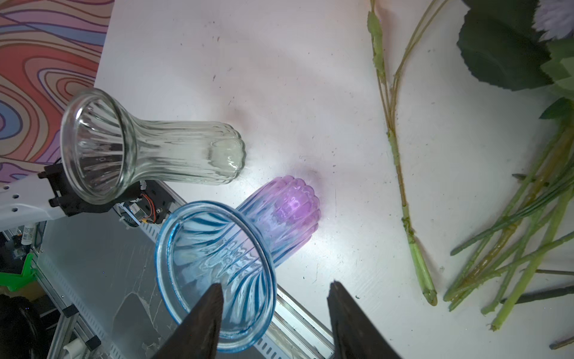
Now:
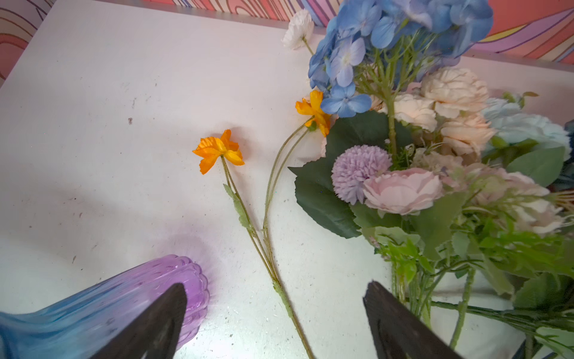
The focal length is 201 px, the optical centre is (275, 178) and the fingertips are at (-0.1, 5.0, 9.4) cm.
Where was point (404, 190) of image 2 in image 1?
out of view
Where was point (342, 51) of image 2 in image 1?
out of view
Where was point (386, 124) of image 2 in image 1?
out of view
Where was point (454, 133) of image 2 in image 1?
out of view
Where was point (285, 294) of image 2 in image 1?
[396, 146]
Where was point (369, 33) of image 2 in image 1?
out of view
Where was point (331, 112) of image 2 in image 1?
out of view
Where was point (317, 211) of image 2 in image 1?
[483, 55]
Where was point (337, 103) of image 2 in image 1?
out of view
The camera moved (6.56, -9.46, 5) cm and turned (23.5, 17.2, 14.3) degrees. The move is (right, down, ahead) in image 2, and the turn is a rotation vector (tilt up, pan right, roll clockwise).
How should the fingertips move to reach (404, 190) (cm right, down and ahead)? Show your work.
In image 1: out of view, so can't triangulate
Estimated depth ≈ 16.5 cm
Right of the camera = (x - centre x) · depth / focal length = (404 - 275) · 16.5 / 201 = 10.6 cm
Down from the camera = (y - centre y) · depth / focal length = (190 - 178) · 16.5 / 201 = 1.0 cm
Offset = (right, down, depth) - fingertips = (10.6, 1.0, 16.5) - (-0.1, 5.0, 9.4) = (10.7, -4.0, 7.1) cm
Between the fingers? no
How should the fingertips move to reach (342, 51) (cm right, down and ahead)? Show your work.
In image 1: out of view, so can't triangulate
Estimated depth ≈ 19.2 cm
Right of the camera ≈ 6.5 cm
Down from the camera ≈ -11.5 cm
Offset = (right, down, depth) - fingertips = (6.5, -11.5, 19.2) - (-0.1, 5.0, 9.4) = (6.6, -16.5, 9.8) cm
Between the fingers? no
